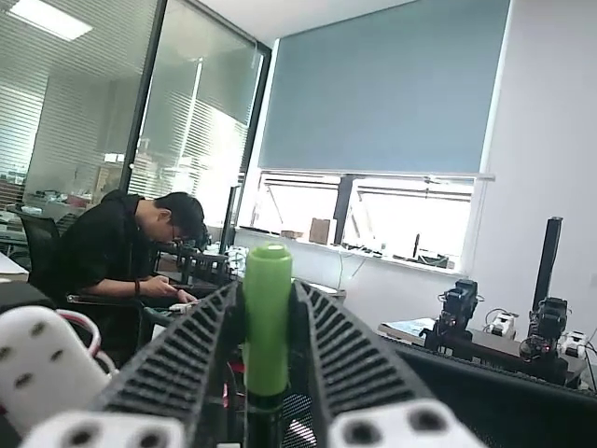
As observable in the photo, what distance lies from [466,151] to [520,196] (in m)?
0.368

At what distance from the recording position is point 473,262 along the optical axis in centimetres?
221.5

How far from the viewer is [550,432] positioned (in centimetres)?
40.5

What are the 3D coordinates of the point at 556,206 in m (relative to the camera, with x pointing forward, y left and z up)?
(1.999, -1.182, 0.083)

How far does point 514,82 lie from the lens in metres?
2.187

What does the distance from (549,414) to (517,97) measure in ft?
6.990

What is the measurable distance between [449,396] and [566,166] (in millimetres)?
1936

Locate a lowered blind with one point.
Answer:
(382,88)

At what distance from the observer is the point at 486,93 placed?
2.260m

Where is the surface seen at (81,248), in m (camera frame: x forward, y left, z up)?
(1.508, 0.805, -0.087)

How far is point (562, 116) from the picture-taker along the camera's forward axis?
6.648 ft

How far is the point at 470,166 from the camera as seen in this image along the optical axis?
2.268 meters

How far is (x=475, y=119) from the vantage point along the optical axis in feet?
7.483

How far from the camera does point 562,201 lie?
1987 mm
